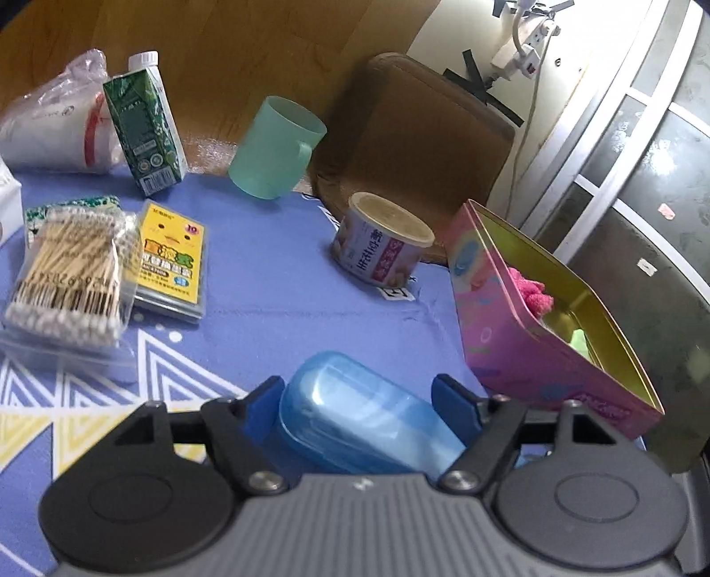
The distance from the camera to the translucent blue case seen at (355, 417) is 119 mm.
The difference in camera distance, the mint mug seen at (275, 147) minus the green carton seen at (144, 124), is 97 mm.
Judging by eye, the pink biscuit tin seen at (510, 355) is 230 mm from the camera.
